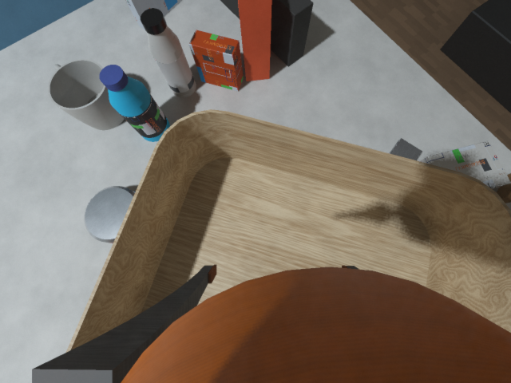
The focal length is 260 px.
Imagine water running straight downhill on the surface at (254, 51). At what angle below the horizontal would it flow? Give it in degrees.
90°.

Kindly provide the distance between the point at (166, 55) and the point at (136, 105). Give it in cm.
8.7 centimeters.

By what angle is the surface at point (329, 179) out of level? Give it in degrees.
89°.

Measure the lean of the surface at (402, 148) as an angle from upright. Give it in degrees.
90°.

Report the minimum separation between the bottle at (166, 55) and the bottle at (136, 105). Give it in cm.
4.4 centimeters.

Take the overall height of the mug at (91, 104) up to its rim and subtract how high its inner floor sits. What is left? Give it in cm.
6.9 centimeters.

